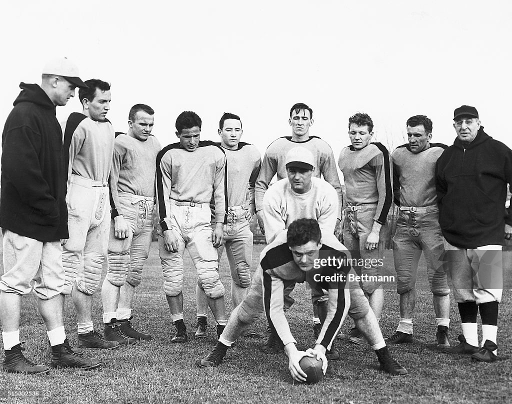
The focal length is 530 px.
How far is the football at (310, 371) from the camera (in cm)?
453.1
